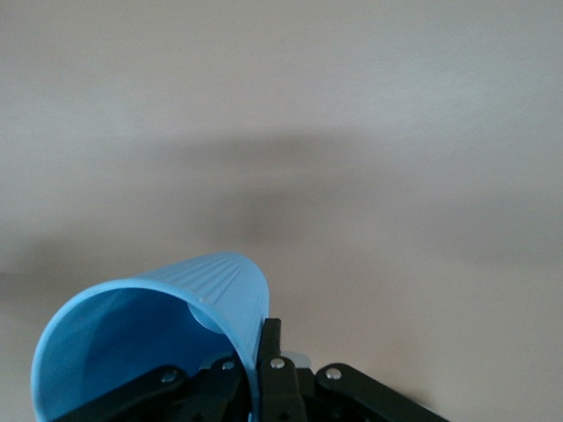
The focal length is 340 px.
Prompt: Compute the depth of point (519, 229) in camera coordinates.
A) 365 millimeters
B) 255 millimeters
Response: A) 365 millimeters

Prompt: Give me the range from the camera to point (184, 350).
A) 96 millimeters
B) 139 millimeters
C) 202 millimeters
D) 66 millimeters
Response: C) 202 millimeters

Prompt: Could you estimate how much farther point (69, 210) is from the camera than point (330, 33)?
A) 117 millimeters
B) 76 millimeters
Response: A) 117 millimeters

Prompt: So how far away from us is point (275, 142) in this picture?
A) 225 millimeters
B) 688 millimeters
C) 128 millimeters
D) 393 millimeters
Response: D) 393 millimeters

